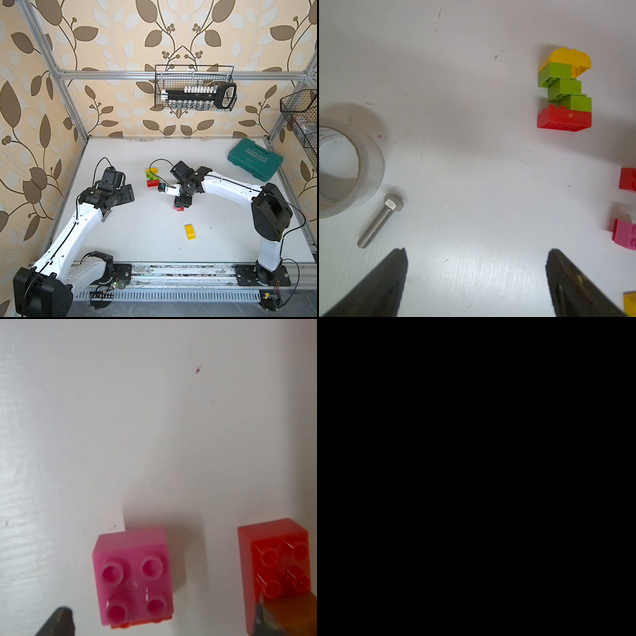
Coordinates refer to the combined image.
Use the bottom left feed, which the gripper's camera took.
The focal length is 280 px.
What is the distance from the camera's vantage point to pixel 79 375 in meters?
0.14

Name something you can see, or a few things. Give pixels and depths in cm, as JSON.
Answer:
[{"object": "pink brick", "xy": [133, 575], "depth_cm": 12.0}]

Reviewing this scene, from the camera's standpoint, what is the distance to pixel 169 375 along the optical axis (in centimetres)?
14.0

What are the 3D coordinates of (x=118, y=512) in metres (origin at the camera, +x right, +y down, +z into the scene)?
(-0.021, 0.017, 0.150)

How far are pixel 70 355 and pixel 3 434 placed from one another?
4.8 centimetres

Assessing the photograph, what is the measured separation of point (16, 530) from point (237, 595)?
0.13 metres

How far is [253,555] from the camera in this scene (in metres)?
0.14

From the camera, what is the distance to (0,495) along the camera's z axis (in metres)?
0.14

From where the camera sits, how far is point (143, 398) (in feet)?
0.46

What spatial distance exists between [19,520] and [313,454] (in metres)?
0.16

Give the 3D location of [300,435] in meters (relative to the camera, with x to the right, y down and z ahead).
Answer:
(0.077, -0.022, 0.153)

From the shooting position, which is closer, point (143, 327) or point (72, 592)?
point (143, 327)

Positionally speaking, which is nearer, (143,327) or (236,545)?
(143,327)

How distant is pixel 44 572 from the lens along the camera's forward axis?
0.15 m

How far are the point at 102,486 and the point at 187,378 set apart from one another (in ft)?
0.22

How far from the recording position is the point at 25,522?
0.14 m

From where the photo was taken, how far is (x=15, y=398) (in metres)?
0.13
